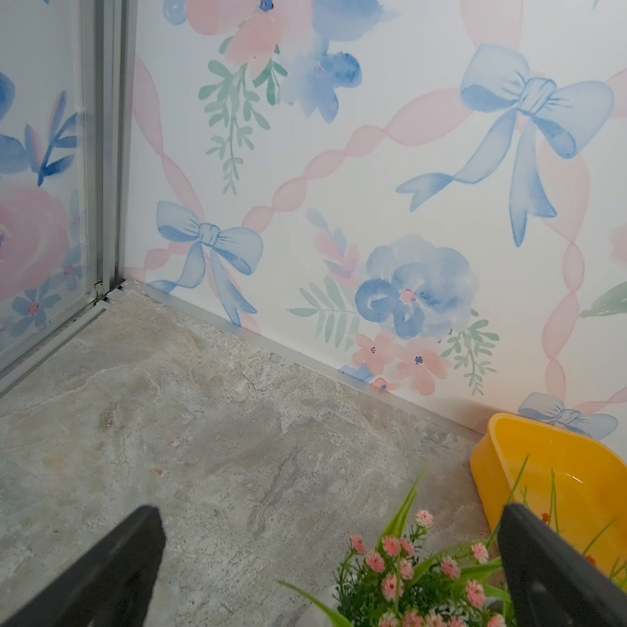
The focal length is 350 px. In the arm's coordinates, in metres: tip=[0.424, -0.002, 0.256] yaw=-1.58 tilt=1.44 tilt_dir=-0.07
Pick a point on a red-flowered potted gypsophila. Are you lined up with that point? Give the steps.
Red-flowered potted gypsophila: pixel (397, 589)
Going straight down, the gripper lands: below the image
Error right in the image ≈ 0.064 m
Error up in the image ≈ 0.017 m
Image right, in the arm's axes = (cos(yaw), sin(yaw)) = (cos(-1.58), sin(-1.58)) = (-0.009, -1.000)
Image up, in the arm's axes = (-sin(yaw), cos(yaw)) = (1.000, -0.009)
Move = error right * image right + error up * image up = 0.064 * (-0.009, -1.000) + 0.017 * (1.000, -0.009) = (0.016, -0.064) m
New position = tip + move = (0.424, -0.002) + (0.016, -0.064) = (0.440, -0.066) m
Length of the move = sqrt(0.016^2 + (-0.064)^2) = 0.066 m
Lined up (within 0.02 m)? 0.066 >= 0.02, so no
